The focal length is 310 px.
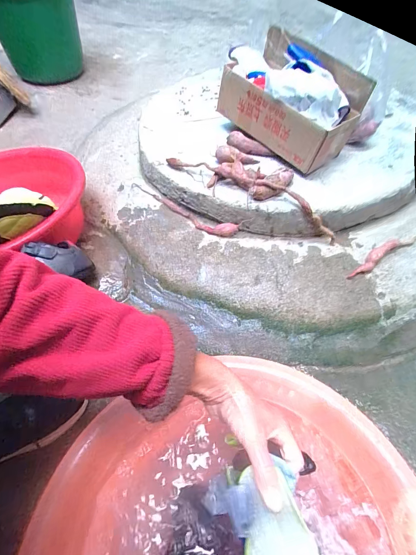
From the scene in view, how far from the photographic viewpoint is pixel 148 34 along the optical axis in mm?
1559

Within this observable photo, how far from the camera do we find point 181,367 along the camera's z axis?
0.29 m

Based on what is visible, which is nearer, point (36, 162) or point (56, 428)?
point (56, 428)

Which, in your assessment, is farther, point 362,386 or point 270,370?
point 362,386

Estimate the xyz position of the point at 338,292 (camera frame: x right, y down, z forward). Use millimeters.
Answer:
(261, 29, 612)

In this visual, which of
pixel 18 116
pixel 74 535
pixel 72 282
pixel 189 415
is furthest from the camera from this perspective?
pixel 18 116

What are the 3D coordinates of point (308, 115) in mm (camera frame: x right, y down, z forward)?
(193, -310, 588)

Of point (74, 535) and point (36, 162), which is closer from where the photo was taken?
point (74, 535)

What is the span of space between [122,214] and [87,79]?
2.674 ft

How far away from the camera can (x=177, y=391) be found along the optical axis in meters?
0.29

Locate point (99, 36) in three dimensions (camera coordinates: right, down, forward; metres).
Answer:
(-0.528, -1.170, 1.493)

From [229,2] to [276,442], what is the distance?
108.93 inches

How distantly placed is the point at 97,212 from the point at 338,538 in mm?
769

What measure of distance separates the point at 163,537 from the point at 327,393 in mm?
282

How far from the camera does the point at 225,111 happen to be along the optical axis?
27.53 inches

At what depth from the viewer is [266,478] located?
29.4 centimetres

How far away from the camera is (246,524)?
302mm

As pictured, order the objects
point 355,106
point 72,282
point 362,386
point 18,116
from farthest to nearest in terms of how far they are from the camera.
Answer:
point 18,116
point 355,106
point 362,386
point 72,282

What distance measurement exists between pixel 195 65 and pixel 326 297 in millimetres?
1363

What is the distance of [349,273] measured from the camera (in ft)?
2.03

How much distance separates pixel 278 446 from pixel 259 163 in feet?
1.81

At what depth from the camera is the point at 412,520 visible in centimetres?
36.9

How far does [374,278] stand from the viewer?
2.052 feet
